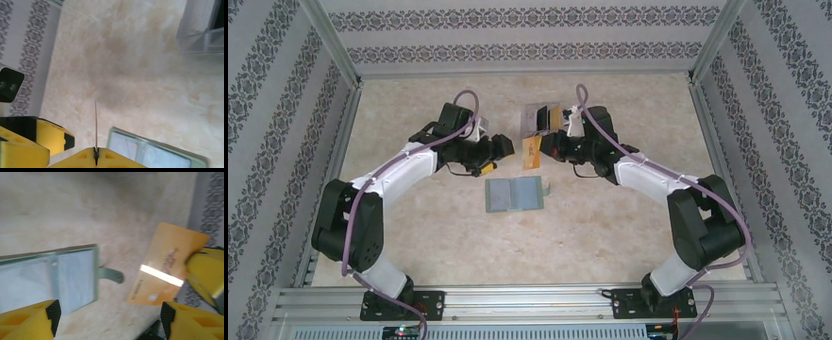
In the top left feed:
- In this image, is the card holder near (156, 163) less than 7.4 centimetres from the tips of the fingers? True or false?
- false
